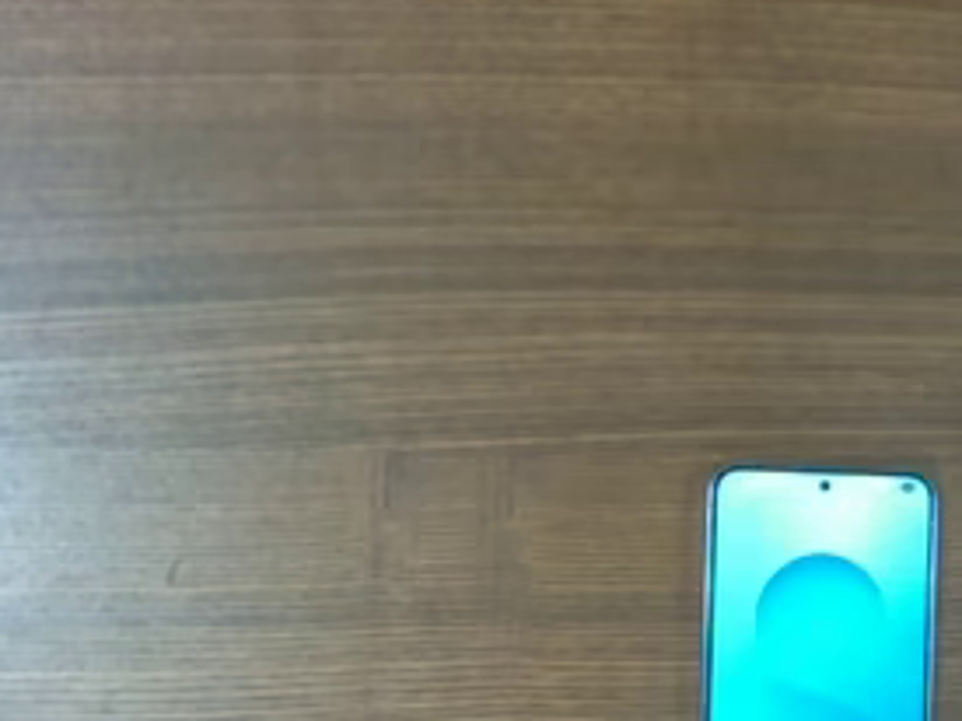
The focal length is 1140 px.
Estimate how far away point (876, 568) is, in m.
0.348
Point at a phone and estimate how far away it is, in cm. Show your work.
Location: (820, 533)
Edges: (705, 707), (929, 714)
Size in pixels = sqrt((929 - 705)**2 + (714 - 707)**2) = 224 px
Real size ~ 7.0 cm
Depth = focal length * real size / size in pixels = 1140 * 7.0 / 224 = 35.6 cm
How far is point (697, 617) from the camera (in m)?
0.349
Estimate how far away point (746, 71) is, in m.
0.355
